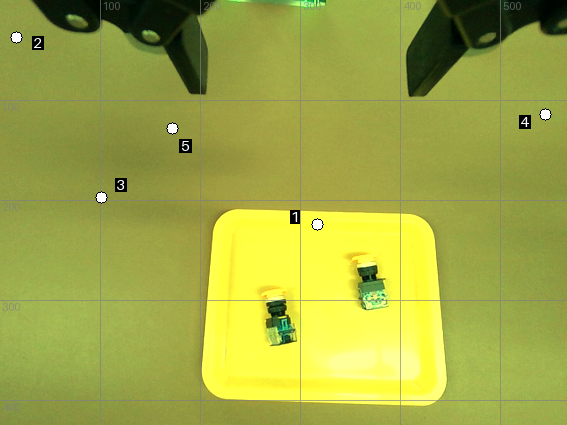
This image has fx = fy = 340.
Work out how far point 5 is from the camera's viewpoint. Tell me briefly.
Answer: I'd estimate 586 millimetres.
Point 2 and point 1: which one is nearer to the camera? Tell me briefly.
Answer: Point 1.
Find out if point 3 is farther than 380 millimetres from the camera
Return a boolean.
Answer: true
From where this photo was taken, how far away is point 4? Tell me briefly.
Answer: About 592 millimetres.
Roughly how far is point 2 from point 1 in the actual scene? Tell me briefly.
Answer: The distance is about 653 millimetres.
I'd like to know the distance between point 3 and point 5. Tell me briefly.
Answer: 163 millimetres
